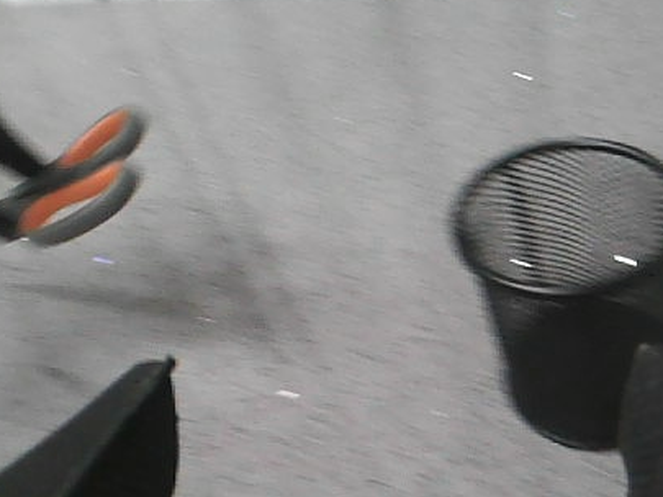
How far away does the spot at (590, 40) sit from the point where this was shot? Roughly is fine. Measured from the camera, the spot at (590, 40) is 56cm away.
What is the depth value of the spot at (45, 301)? Roughly is fine. Seen from the camera, the spot at (45, 301) lies at a depth of 52cm.
The spot at (164, 62) — depth? Roughly is fine. From the viewpoint of this photo, the spot at (164, 62) is 74cm away.
Give the 3D distance separating the spot at (66, 108) and the spot at (590, 40). Roughly is fine. Measured in 3D, the distance from the spot at (66, 108) to the spot at (590, 40) is 45cm.
From this vantage point, how far off is the spot at (226, 64)? Roughly is fine. From the viewpoint of this photo, the spot at (226, 64) is 70cm away.
please estimate depth for the spot at (411, 59)
Roughly is fine. Relative to the camera, the spot at (411, 59) sits at a depth of 62cm.
Which of the two, the spot at (306, 474) or the spot at (66, 108), is further from the camera? In this photo, of the spot at (306, 474) and the spot at (66, 108), the more distant one is the spot at (66, 108).
